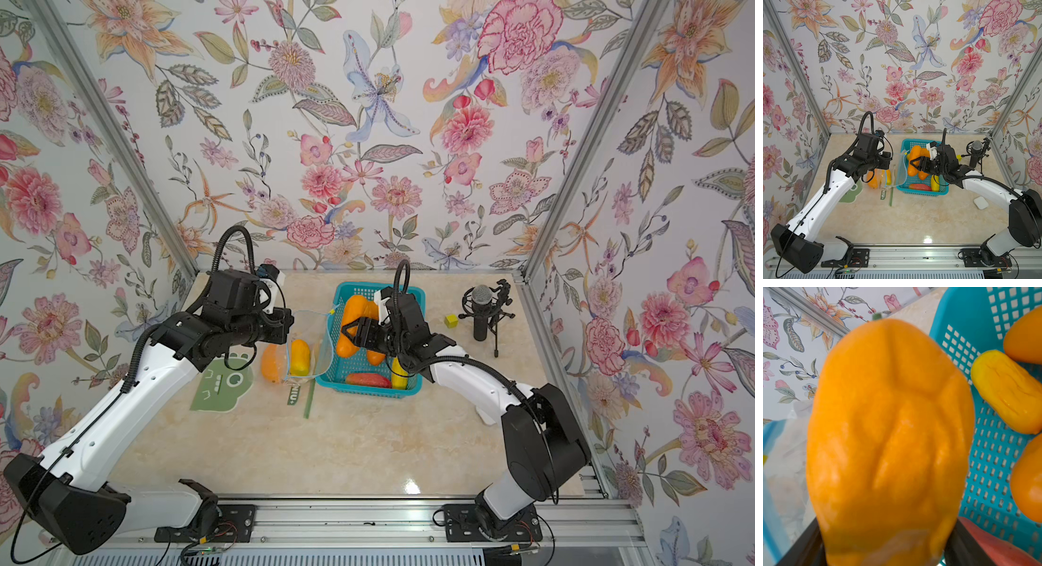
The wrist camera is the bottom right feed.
For the TCP to aim directly at the orange mango at 889,438, the required in-plane correction is 0.1 cm left and 5.8 cm up.
